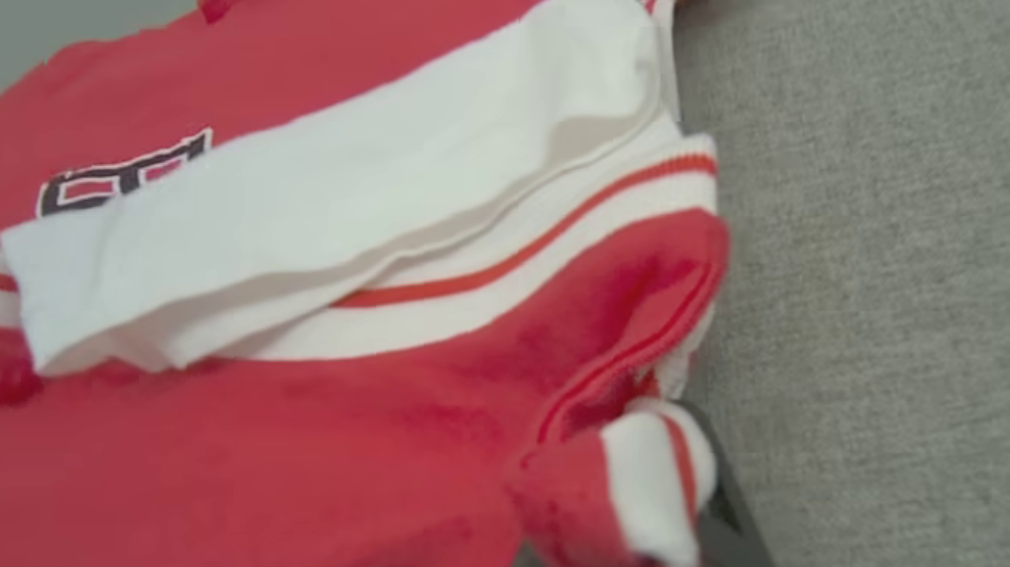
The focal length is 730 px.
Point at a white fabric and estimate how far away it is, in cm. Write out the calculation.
Location: (162, 276)
Opposite edges: (25, 330), (659, 54)
Size in pixels = √((659 - 25)² + (330 - 54)²) = 691 px
Actual size ≈ 12.5 cm
Distance = focal length · actual size / size in pixels = 730 · 12.5 / 691 = 13.2 cm
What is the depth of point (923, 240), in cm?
12.0
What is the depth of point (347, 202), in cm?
13.4
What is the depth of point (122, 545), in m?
0.127
